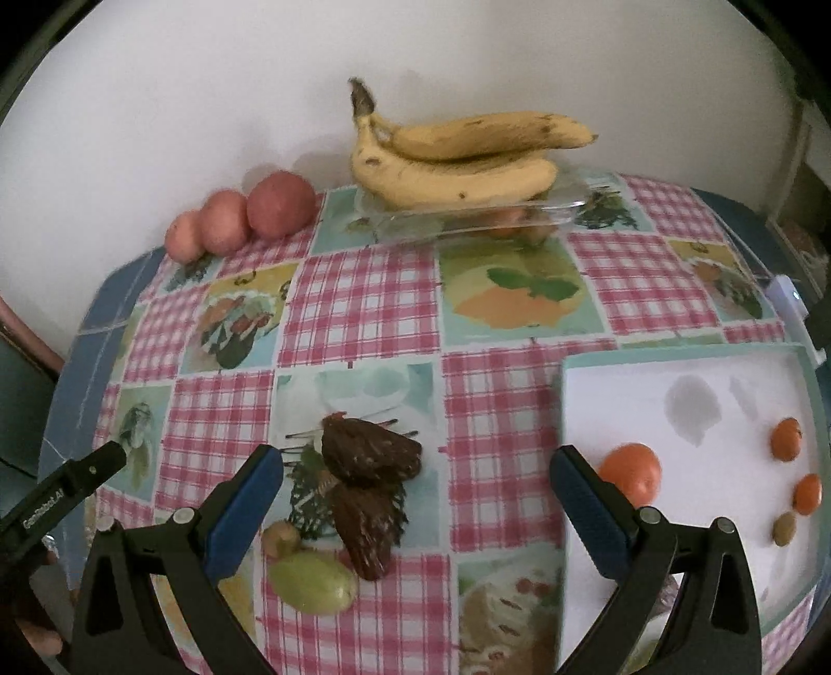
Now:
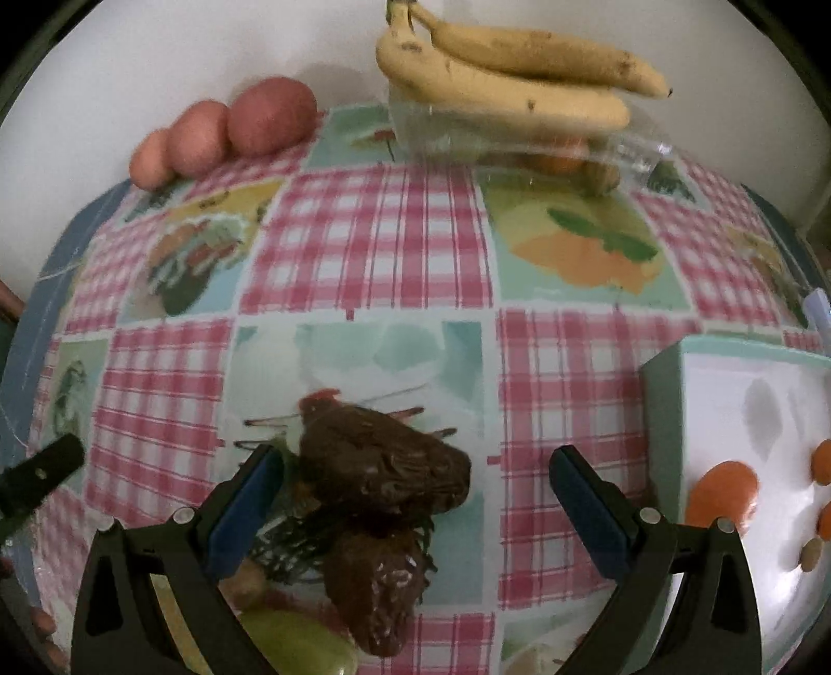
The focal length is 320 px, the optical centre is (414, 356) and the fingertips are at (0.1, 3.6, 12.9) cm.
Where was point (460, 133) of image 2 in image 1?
[417, 224]
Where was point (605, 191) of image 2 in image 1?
[538, 244]
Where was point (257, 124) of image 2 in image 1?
[271, 215]
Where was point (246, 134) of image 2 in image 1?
[263, 222]
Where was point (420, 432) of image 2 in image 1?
[390, 431]
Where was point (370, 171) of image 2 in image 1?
[360, 254]
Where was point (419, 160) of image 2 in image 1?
[394, 244]
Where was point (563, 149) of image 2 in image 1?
[495, 221]
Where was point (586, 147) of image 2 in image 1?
[514, 215]
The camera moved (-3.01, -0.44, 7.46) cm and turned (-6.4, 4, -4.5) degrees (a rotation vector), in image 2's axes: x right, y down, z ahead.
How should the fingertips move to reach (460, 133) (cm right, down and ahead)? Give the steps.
Same point in image 1: (417, 224)
Lens distortion: too large to triangulate
Estimated depth ≈ 14.1 cm
Right of the camera ≈ 2.5 cm
Down from the camera ≈ -12.1 cm
From the fingertips = (right, down, depth) - fingertips = (2.5, -12.1, 14.1) - (0.1, 3.6, 12.9) = (2.4, -15.7, 1.2) cm
Between the fingers? no
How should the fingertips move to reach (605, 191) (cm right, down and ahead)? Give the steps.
Same point in image 1: (538, 244)
Lens distortion: too large to triangulate
Estimated depth ≈ 16.5 cm
Right of the camera ≈ 12.8 cm
Down from the camera ≈ -11.1 cm
From the fingertips = (right, down, depth) - fingertips = (12.8, -11.1, 16.5) - (0.1, 3.6, 12.9) = (12.7, -14.7, 3.6) cm
Between the fingers? no
